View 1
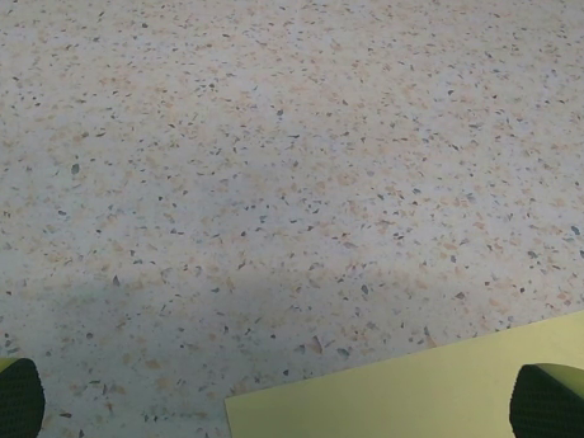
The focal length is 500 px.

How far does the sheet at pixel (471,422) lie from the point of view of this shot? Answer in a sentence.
From the lens, the sheet at pixel (471,422) is about 16.1 cm away.
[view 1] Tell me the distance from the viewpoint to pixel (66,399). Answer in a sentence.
The z-distance from the camera to pixel (66,399) is 15.0 cm.
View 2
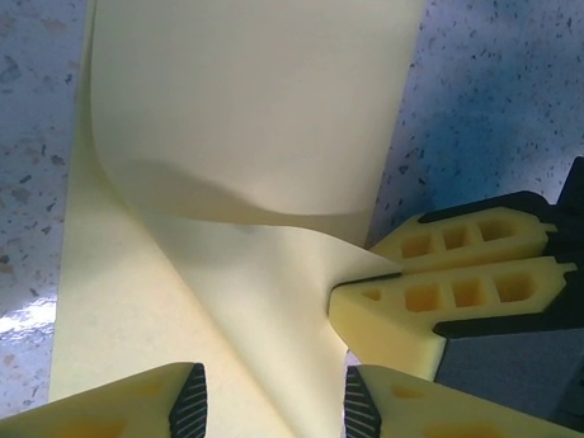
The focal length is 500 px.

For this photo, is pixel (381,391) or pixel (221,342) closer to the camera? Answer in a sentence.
Looking at pixel (381,391) and pixel (221,342), the camera sits closer to pixel (381,391).
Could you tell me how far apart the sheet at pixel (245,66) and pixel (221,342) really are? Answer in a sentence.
A straight line from the sheet at pixel (245,66) to pixel (221,342) would be 7.7 cm long.
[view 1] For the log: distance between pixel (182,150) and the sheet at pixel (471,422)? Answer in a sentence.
The straight-line distance between pixel (182,150) and the sheet at pixel (471,422) is 15.2 cm.
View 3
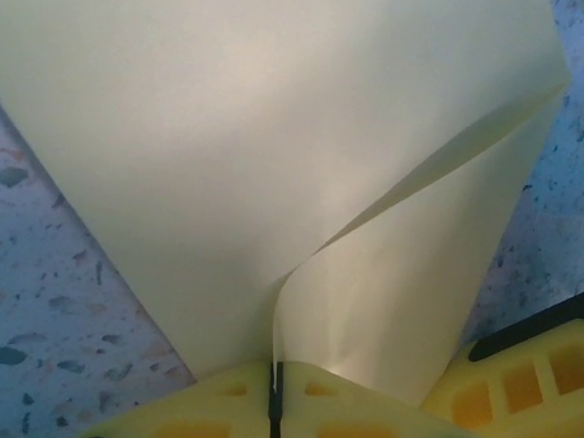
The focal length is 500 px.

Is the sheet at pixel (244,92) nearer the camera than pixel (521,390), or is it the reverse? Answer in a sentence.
Of pixel (521,390) and the sheet at pixel (244,92), the one nearer the lens is the sheet at pixel (244,92).
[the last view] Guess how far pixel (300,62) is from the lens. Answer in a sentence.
Pixel (300,62) is at a depth of 8.0 cm.
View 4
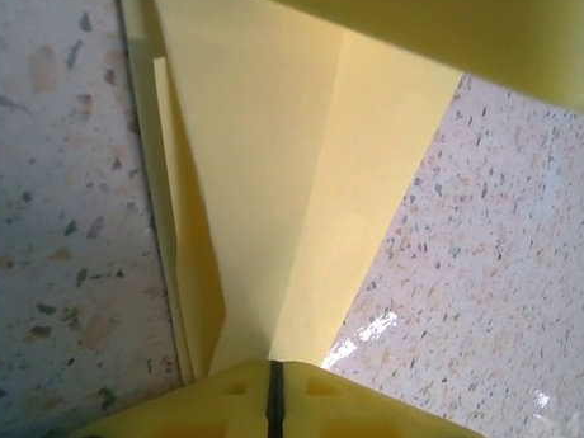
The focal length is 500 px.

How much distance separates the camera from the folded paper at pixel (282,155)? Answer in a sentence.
The depth of the folded paper at pixel (282,155) is 8.4 cm.
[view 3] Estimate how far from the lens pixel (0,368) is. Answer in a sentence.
Seen from the camera, pixel (0,368) lies at a depth of 7.0 cm.
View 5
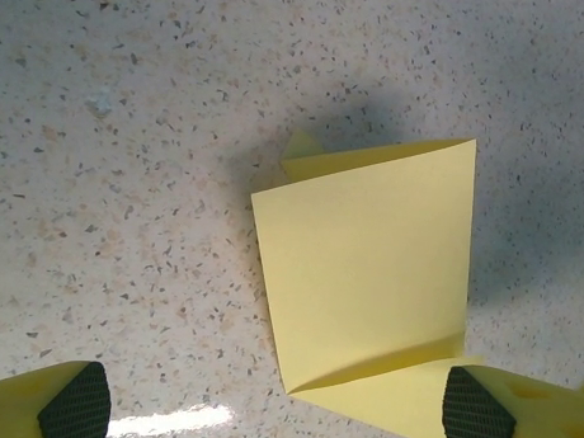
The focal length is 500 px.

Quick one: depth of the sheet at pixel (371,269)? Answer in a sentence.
The camera is separated from the sheet at pixel (371,269) by 20.4 cm.
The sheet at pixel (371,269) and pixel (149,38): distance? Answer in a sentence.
The sheet at pixel (371,269) and pixel (149,38) are 12.2 cm apart.
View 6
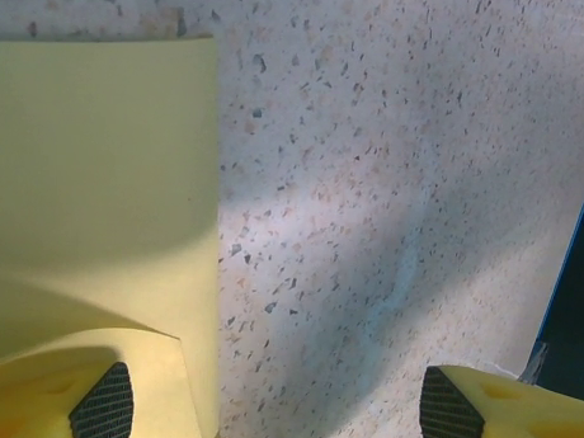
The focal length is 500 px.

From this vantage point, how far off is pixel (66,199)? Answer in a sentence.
From the look of it, pixel (66,199) is 7.6 cm from the camera.
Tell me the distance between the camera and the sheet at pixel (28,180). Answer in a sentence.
From the viewpoint of this photo, the sheet at pixel (28,180) is 7.0 cm away.
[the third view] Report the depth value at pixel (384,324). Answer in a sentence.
From where the picture was taken, pixel (384,324) is about 10.5 cm away.
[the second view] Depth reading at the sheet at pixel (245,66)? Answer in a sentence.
In camera coordinates, the sheet at pixel (245,66) has a depth of 12.3 cm.
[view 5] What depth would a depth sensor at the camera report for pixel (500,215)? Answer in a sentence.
The camera sees pixel (500,215) at a depth of 30.4 cm.
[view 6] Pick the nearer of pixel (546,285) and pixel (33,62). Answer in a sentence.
For pixel (546,285) versus pixel (33,62), closer to the camera is pixel (33,62).
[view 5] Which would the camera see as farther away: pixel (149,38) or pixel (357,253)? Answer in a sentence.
Between pixel (149,38) and pixel (357,253), the greater distance from the camera belongs to pixel (357,253).
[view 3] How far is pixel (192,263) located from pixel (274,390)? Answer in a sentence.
From pixel (192,263) to pixel (274,390) it is 2.4 cm.
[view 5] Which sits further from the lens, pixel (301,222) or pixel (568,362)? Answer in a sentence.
Between pixel (568,362) and pixel (301,222), the one lying at greater depth is pixel (568,362).
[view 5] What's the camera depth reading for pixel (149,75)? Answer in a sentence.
The distance between the lens and pixel (149,75) is 16.7 cm.
